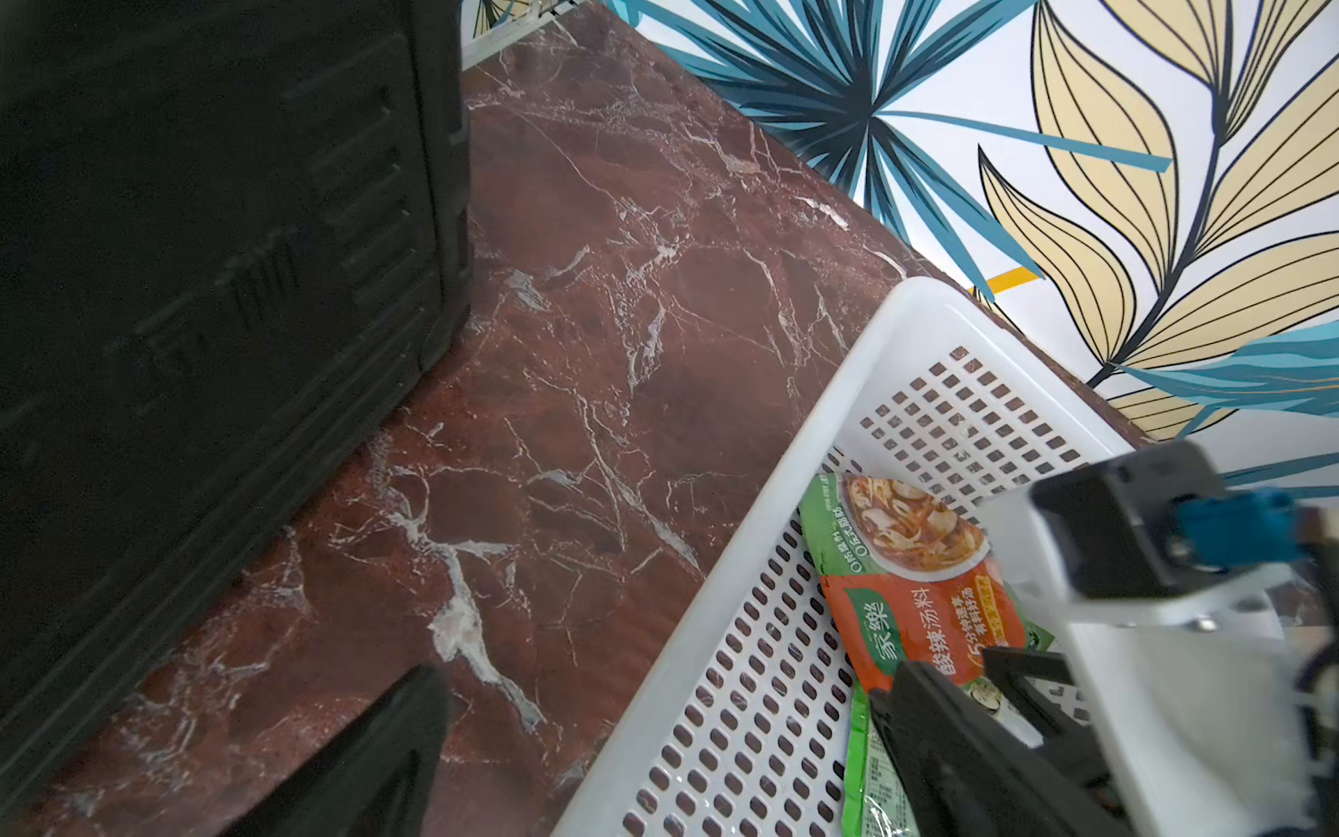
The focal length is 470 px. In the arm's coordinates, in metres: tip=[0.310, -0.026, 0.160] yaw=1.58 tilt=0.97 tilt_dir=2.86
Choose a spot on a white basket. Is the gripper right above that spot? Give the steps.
White basket: at (946, 411)
Going straight down, the gripper lands at: (546, 667)
Gap right in the picture ≈ 0.216 m
Gap up in the picture ≈ 0.132 m
Picture right, in the arm's axes = (cos(yaw), sin(yaw)) = (cos(1.58), sin(1.58)) = (-0.009, 1.000)
Picture up, in the arm's axes = (-sin(yaw), cos(yaw)) = (-1.000, -0.009)
Move = gap right × picture right + gap up × picture up = 0.216 × (-0.009, 1.000) + 0.132 × (-1.000, -0.009) = (-0.134, 0.215) m
New position = tip + move = (0.310, -0.026) + (-0.134, 0.215) = (0.176, 0.189) m
Length of the move = √((-0.134)² + 0.215²) = 0.253 m
Lined up (within 0.02 m)? 0.253 ≥ 0.02, so no
